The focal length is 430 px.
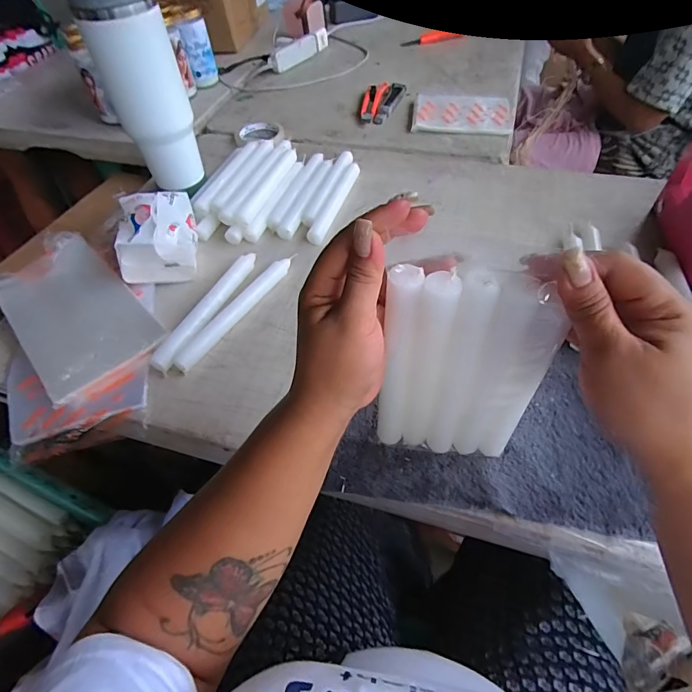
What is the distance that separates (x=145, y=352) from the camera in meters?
0.471

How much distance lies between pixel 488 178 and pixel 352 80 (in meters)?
0.449

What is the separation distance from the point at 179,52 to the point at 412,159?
554mm

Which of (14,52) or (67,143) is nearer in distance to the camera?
(67,143)

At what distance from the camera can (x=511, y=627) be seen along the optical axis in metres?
0.432

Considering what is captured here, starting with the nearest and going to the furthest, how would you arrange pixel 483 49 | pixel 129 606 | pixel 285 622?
pixel 129 606 → pixel 285 622 → pixel 483 49

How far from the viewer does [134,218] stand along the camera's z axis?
54.4 cm

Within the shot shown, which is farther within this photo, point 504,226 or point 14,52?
point 14,52

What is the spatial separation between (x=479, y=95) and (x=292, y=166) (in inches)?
17.10

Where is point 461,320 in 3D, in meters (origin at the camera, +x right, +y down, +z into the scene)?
(0.073, -0.016, 0.269)

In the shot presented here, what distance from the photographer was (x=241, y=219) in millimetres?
602

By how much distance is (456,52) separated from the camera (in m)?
1.016

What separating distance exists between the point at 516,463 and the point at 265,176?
545 mm

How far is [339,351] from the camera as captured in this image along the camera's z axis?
23.3 cm

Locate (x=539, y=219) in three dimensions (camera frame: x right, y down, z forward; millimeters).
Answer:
(280, -183, 615)

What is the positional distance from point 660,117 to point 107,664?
4.274 feet

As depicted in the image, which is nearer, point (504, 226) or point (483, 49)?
point (504, 226)

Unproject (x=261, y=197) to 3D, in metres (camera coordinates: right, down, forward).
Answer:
(-0.127, -0.223, 0.638)

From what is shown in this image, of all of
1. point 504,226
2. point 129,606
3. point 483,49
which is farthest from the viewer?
point 483,49

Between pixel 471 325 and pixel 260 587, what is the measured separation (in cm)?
21.4

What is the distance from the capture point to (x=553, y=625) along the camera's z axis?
0.425 metres

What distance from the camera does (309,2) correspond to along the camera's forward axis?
41.26 inches

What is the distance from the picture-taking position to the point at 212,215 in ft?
2.056
